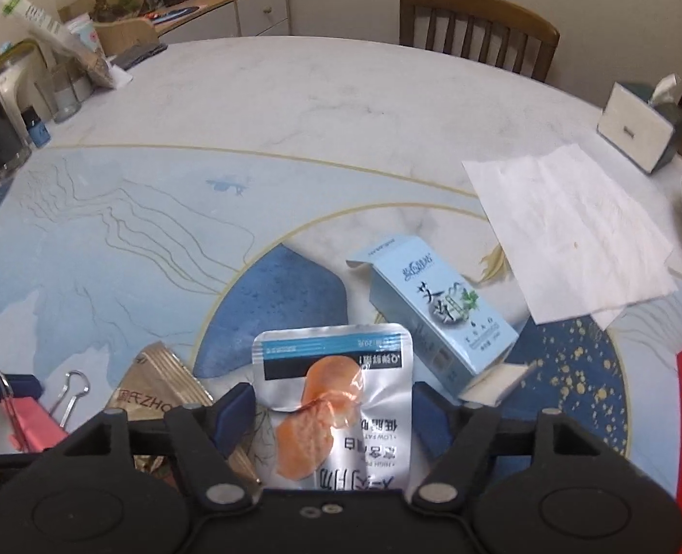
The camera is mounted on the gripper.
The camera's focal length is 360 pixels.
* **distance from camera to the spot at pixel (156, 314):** 190 mm
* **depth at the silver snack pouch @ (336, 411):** 126 mm
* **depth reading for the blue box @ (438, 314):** 152 mm
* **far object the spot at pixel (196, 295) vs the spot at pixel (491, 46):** the spot at pixel (491, 46)
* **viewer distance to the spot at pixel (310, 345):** 133 mm
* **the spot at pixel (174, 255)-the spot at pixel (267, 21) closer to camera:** the spot at pixel (174, 255)
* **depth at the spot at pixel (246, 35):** 780 mm
